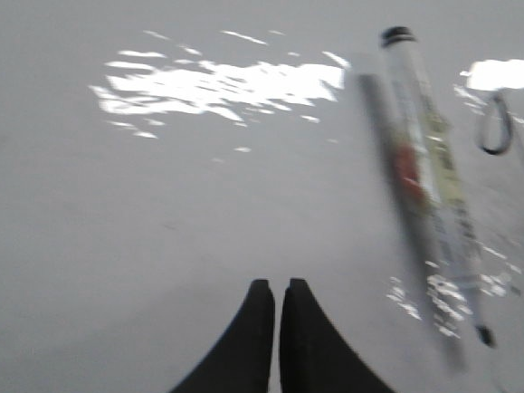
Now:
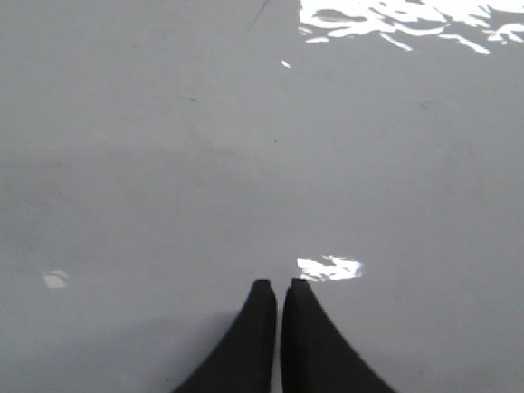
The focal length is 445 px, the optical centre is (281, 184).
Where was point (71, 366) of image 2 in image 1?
out of view
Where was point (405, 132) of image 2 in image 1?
[142, 260]
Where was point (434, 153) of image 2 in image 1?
[171, 275]
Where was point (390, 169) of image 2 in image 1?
[130, 297]
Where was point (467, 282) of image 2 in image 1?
hidden
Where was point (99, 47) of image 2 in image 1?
out of view
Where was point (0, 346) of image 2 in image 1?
out of view
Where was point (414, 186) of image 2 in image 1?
[155, 309]
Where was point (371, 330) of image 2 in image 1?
out of view
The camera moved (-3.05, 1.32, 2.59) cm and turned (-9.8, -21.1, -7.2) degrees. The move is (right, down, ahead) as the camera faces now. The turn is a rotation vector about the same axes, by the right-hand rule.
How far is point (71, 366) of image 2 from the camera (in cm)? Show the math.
In image 1: out of view, so can't triangulate
Depth ≈ 14.0 cm
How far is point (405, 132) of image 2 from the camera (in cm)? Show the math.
In image 1: (142, 260)
Lens distortion: small
With the camera's turn undone = (142, 260) rotated by (9.8, 21.1, 7.2) degrees = (308, 174)
Parallax in x = 308 - 405 = -97 px
Pixels from centre = 308 - 281 = 27 px
Depth = (focal length × move right - pixels from centre × move ahead) / parallax = (445 × (-3.05) - 27 × 2.59) / (-97) = (-1357.25 - 69.93) / (-97) = -1427.18 / (-97) = 14.7 cm
